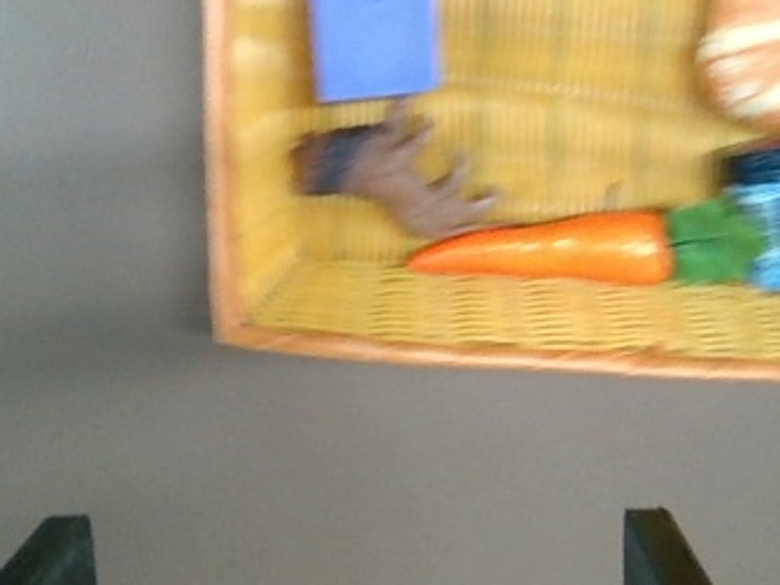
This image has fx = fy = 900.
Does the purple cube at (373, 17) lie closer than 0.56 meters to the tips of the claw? Yes.
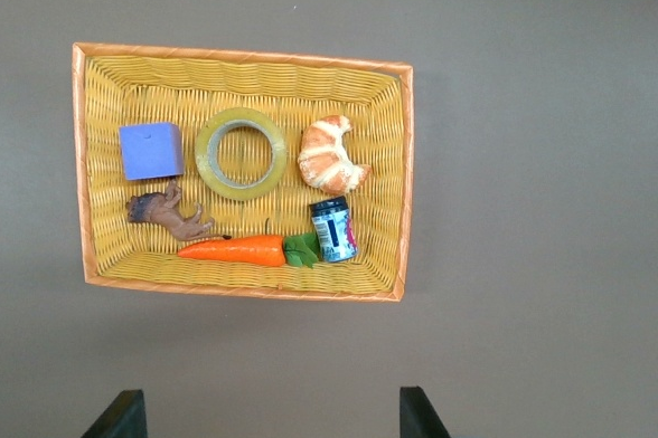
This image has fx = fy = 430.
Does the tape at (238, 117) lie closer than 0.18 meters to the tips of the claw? No.
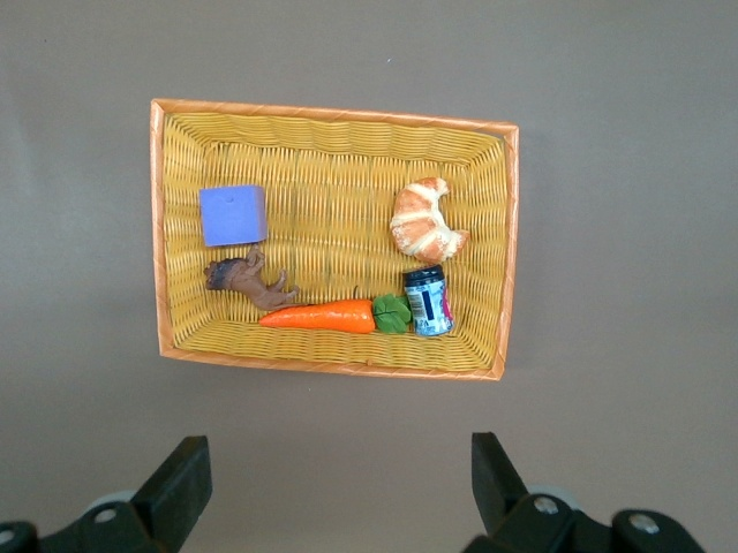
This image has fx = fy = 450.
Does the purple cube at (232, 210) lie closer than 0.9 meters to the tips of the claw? Yes.
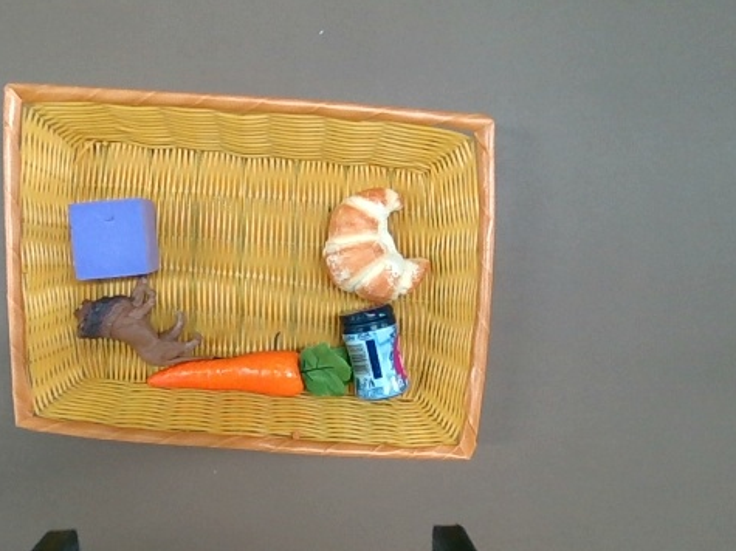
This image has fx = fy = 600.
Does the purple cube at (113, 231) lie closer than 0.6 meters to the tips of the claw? Yes.
